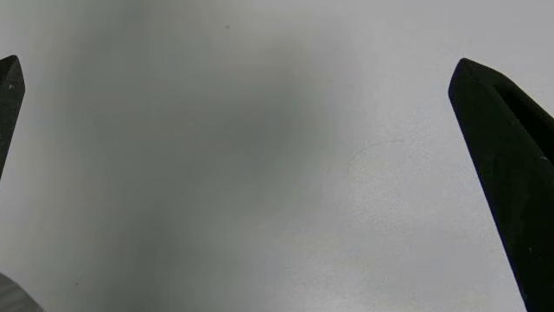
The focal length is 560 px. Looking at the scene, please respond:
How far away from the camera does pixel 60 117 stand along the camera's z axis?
248 mm

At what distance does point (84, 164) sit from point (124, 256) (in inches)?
1.77

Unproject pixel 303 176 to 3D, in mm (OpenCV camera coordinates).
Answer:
(11, 9, 250)

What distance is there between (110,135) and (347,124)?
106 millimetres

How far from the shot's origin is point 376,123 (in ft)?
0.823

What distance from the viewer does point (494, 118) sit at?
0.333 feet

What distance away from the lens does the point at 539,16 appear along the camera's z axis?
0.253m

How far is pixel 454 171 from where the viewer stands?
0.823 feet

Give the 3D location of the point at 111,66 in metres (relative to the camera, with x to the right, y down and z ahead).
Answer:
(-0.076, -0.041, 0.248)

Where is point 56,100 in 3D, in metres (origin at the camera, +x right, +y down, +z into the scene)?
(-0.102, -0.025, 0.248)

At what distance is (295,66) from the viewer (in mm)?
250

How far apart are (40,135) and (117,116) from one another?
0.125ft

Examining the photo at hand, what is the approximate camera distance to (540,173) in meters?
0.089

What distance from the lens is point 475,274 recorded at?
25.0 cm

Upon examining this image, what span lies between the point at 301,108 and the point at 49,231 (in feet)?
0.415

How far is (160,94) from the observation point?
0.816ft

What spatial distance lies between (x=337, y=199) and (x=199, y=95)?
0.246 feet
